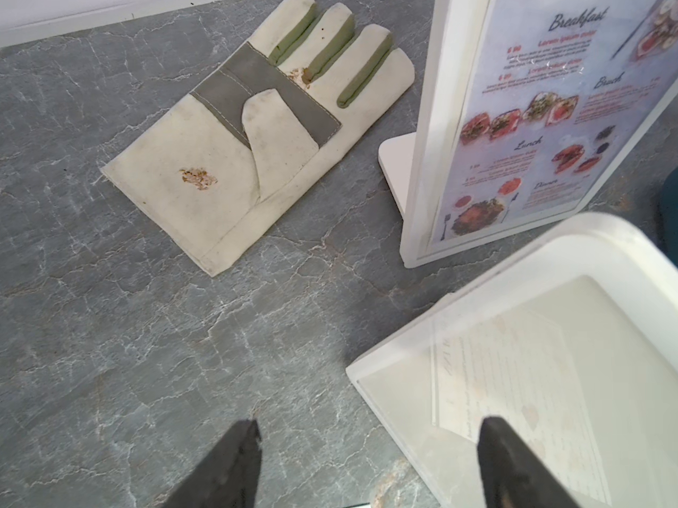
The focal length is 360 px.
### is the stained glove over 0.3 m wide
No

### what length is the stained glove
Use m.
~0.241 m

### How far does the camera sit from the stained glove? Use m.
~0.301 m

